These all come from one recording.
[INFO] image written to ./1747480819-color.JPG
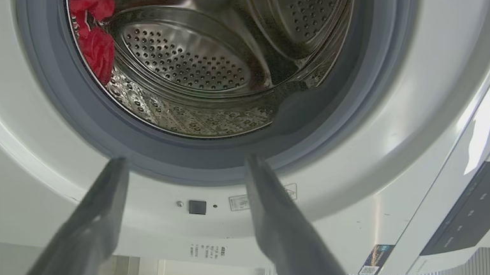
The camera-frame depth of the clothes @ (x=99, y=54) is 0.415 metres.
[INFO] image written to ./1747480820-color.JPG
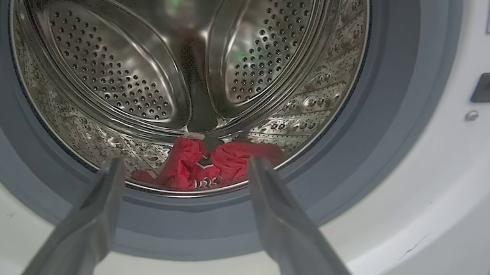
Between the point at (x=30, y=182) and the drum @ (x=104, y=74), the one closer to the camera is the point at (x=30, y=182).
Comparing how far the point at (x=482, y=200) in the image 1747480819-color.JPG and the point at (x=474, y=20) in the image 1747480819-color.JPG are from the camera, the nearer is the point at (x=474, y=20) in the image 1747480819-color.JPG.
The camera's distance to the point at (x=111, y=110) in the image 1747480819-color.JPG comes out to 0.374 metres.
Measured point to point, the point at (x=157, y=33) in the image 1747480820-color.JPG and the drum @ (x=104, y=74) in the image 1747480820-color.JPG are 0.136 metres apart.
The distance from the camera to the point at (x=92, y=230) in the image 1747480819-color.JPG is 0.078 metres.
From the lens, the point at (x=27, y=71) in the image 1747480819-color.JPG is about 0.290 metres away.
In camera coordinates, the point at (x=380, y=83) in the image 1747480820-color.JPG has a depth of 0.268 metres.
